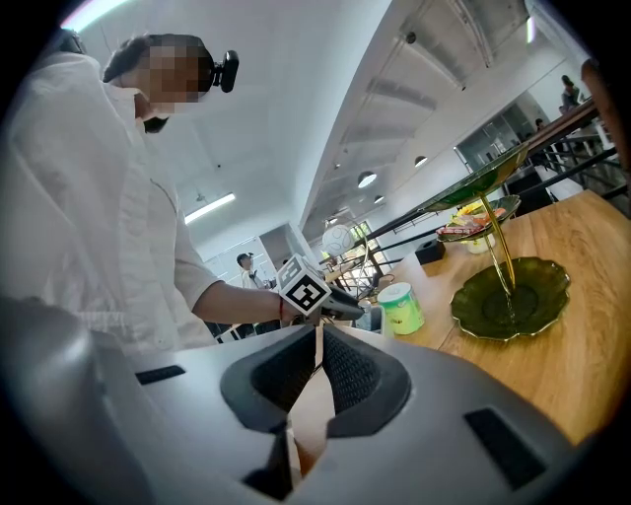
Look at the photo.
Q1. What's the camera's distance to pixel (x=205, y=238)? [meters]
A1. ~3.222 meters.

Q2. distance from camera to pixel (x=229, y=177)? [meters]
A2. ~2.873 meters.

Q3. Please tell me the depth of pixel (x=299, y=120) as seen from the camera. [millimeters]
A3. ~1702 millimeters.

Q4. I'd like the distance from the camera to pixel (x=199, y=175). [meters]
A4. ~2.378 meters.

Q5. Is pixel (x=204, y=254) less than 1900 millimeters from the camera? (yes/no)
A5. No.

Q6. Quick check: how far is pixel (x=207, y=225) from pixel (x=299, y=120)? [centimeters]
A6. ~316.7 centimeters.

